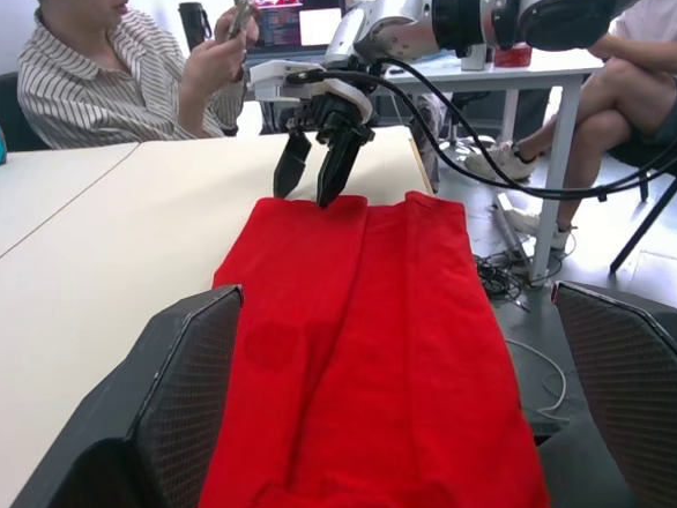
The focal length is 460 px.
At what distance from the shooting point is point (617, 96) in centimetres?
120.4

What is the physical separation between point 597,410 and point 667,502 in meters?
0.020

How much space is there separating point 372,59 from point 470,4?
0.095 meters

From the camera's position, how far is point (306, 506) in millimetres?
184

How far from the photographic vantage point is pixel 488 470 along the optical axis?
0.195 metres

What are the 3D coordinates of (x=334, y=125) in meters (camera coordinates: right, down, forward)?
(-0.003, -0.108, 0.383)

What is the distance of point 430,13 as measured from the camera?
36.4 cm

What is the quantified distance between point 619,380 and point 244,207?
46.2cm

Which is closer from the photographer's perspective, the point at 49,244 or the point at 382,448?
the point at 382,448

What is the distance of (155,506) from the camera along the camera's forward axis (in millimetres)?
60

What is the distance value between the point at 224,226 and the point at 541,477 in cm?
36.2

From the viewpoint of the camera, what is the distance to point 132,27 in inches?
36.00

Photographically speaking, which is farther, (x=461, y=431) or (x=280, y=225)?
(x=280, y=225)

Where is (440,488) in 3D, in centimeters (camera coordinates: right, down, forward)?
(4.3, 9.8, 18.7)

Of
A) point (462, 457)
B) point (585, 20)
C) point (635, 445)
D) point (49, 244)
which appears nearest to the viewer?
point (635, 445)

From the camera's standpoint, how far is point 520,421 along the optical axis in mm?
216

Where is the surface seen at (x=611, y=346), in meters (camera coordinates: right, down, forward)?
(0.048, 0.016, 0.078)

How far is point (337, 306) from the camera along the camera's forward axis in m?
0.292

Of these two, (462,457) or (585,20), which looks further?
(585,20)

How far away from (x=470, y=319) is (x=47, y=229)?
1.424 ft

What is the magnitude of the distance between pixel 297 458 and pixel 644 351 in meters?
0.169

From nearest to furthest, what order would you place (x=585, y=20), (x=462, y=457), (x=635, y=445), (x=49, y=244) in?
(x=635, y=445) < (x=462, y=457) < (x=585, y=20) < (x=49, y=244)

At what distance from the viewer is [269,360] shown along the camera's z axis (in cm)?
25.8
